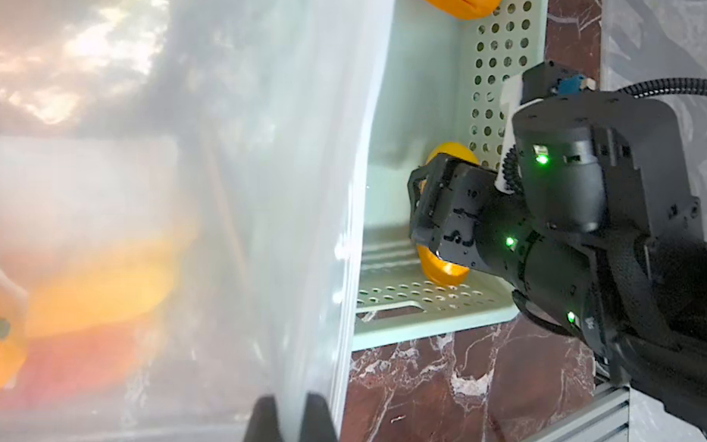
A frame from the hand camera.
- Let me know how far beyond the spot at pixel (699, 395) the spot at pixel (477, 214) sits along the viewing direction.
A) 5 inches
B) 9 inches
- A)
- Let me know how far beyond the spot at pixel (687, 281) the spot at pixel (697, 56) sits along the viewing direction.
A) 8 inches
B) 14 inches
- B)
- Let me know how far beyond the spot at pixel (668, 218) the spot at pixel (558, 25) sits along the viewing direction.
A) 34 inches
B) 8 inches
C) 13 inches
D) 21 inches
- C)
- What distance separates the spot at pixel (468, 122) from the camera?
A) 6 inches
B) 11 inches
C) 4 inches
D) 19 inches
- D)
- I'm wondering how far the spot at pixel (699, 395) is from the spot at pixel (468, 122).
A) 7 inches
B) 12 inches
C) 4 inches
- B)
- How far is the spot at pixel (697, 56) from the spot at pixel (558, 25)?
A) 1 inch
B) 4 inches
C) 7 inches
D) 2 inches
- C)
